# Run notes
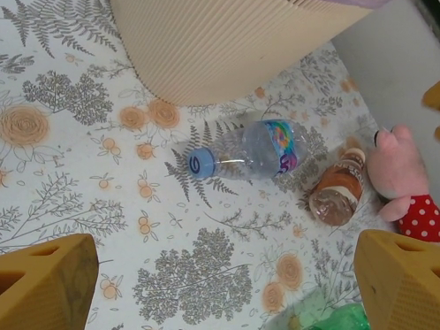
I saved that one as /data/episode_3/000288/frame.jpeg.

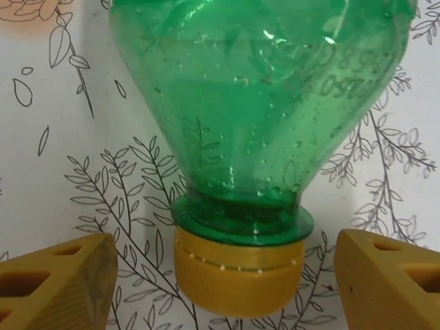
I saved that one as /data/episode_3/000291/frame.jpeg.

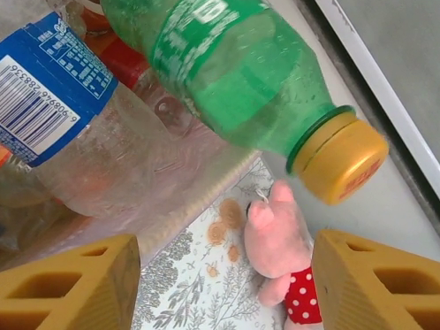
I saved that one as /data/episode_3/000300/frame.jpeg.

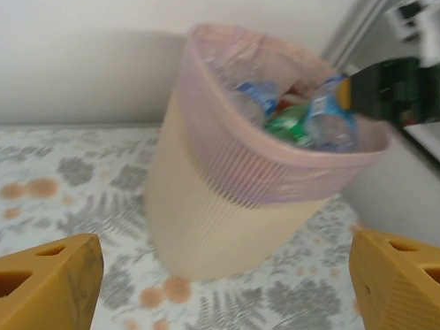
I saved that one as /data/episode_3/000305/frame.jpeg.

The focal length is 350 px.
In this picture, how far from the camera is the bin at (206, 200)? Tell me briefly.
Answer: Close to 40.4cm.
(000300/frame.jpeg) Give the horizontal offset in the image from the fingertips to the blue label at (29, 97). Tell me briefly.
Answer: 7.3cm left, more or less.
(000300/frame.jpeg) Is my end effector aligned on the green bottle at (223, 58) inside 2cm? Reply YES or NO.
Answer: NO
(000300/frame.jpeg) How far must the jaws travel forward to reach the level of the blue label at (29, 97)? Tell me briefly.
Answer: Estimated 5.0cm.
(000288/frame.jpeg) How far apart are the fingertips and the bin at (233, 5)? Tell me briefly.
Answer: Something like 23.7cm.
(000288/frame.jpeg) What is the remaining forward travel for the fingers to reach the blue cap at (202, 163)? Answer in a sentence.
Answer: It's 23.7cm.
